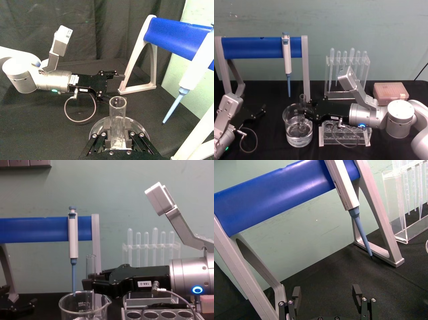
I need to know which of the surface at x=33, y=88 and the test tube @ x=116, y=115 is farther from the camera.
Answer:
surface at x=33, y=88
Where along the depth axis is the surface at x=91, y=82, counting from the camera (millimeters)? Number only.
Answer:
340
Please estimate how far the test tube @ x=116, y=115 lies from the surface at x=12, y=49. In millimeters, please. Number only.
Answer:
361
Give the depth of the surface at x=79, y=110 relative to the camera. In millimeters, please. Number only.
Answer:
412
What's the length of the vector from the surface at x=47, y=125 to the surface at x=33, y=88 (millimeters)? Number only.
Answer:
109
